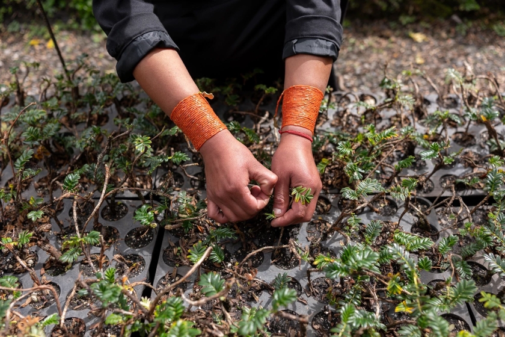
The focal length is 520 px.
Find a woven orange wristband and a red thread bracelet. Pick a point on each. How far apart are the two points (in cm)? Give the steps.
Woven orange wristband: pixel (197, 118), depth ≈ 87.9 cm
Red thread bracelet: pixel (297, 134), depth ≈ 89.9 cm
Difference in the image plane ≈ 17.2 cm
Depth difference = 89.9 - 87.9 = 2.0 cm
Straight-line distance = √(difference in the image plane² + depth difference²) = √(17.2² + 2.0²) = 17.3 cm
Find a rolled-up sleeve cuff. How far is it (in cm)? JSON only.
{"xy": [140, 52], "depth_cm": 89.7}
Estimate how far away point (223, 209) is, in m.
0.867
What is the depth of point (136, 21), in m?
0.906
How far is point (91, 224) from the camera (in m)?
0.940
